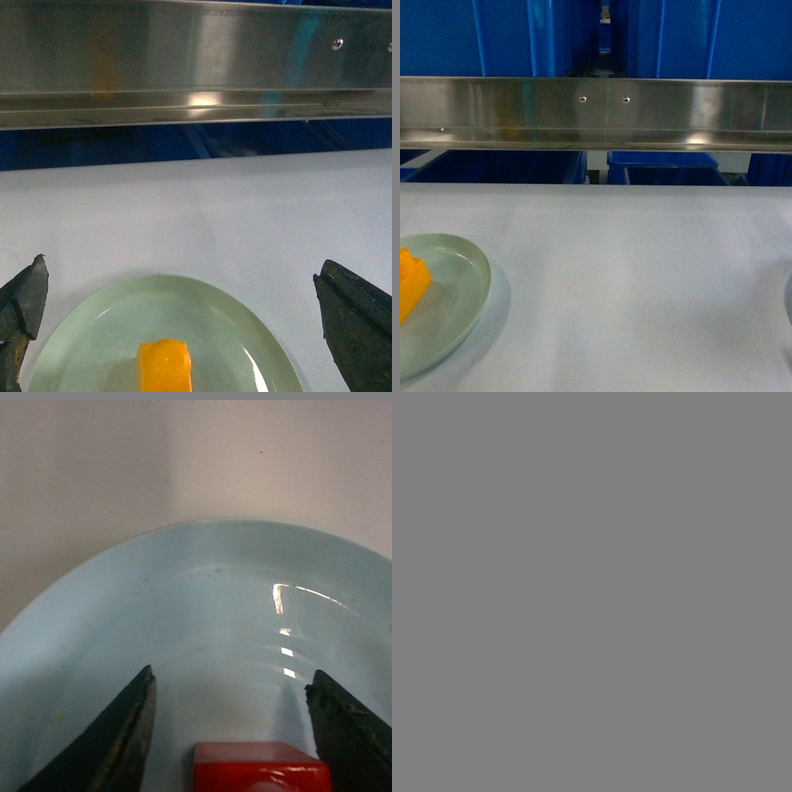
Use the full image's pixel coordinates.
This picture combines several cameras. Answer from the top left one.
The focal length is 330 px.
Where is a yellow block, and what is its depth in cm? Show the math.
Location: (163, 366)
Edge pixels: (137, 365), (191, 365)
Span in the image = 191 - 137 = 54 px
Real span ≈ 3.2 cm
Distance from the camera = focal length * real span / span in the image = 330 * 3.2 / 54 = 19.6 cm
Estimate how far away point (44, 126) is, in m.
0.28
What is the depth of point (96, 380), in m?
0.23
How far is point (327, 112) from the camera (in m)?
0.34
